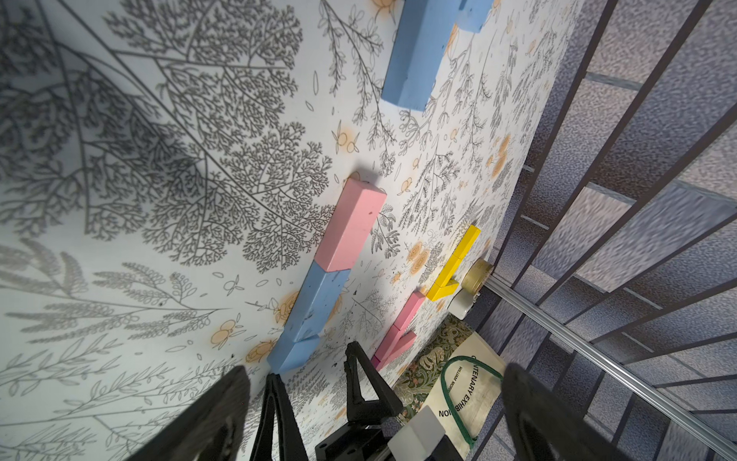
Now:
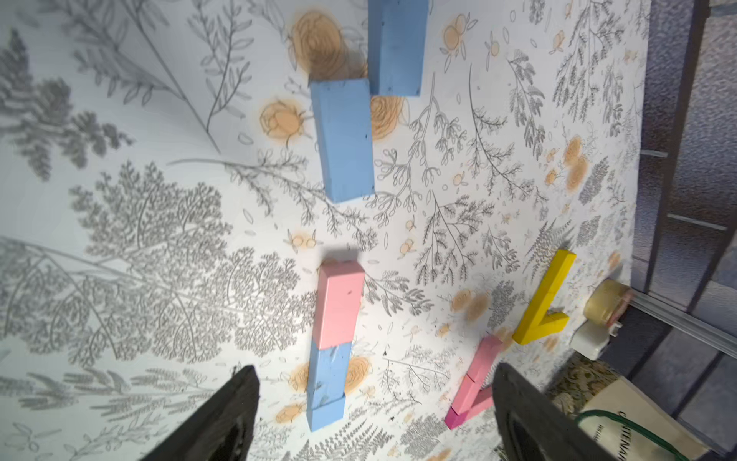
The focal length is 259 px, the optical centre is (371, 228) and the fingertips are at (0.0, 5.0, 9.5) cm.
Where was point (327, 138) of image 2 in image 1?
[422, 27]
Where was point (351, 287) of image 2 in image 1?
[373, 207]
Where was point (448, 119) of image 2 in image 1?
[469, 72]
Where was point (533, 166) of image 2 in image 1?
[487, 146]
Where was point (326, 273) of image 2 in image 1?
[357, 185]
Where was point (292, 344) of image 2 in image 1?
[294, 264]
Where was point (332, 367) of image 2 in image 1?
[327, 295]
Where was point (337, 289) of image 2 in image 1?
[363, 206]
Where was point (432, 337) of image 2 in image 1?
[388, 283]
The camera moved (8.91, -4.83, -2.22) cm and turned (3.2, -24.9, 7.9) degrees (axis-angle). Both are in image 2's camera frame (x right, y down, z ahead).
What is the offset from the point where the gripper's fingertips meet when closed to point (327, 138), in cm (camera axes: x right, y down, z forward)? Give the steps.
Same point in image 1: (422, 27)
Lens distortion: small
Corrected for the turn = (422, 27) rotated by (-3.2, 24.9, -7.9) degrees = (519, 3)
Shift in x = 519 - 327 = 192 px
Pixels from centre = 519 - 371 = 148 px
Depth = (focal length × move right - pixels from centre × move ahead) / shift = (259 × 8.91 - 148 × (-2.22)) / 192 = (2307.69 - (-328.56)) / 192 = 2636.25 / 192 = 13.7 cm
Right of the camera ≈ -2.4 cm
Down from the camera ≈ -4.5 cm
From the fingertips = (right, down, depth) - fingertips = (-2.4, -4.5, 13.7) - (0.0, 5.0, 9.5) = (-2.4, -9.5, 4.2) cm
Between the fingers? no
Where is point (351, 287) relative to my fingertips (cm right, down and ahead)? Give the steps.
Same point in image 1: (373, 207)
Lens distortion: small
Corrected for the turn = (373, 207) rotated by (-3.2, 24.9, -7.9) degrees = (491, 212)
Shift in x = 491 - 351 = 140 px
Pixels from centre = 491 - 371 = 120 px
Depth = (focal length × move right - pixels from centre × move ahead) / shift = (259 × 8.91 - 120 × (-2.22)) / 140 = (2307.69 - (-266.4)) / 140 = 2574.09 / 140 = 18.4 cm
Right of the camera ≈ -1.5 cm
Down from the camera ≈ 3.9 cm
From the fingertips = (right, down, depth) - fingertips = (-1.5, 3.9, 18.4) - (0.0, 5.0, 9.5) = (-1.5, -1.1, 8.9) cm
Between the fingers? no
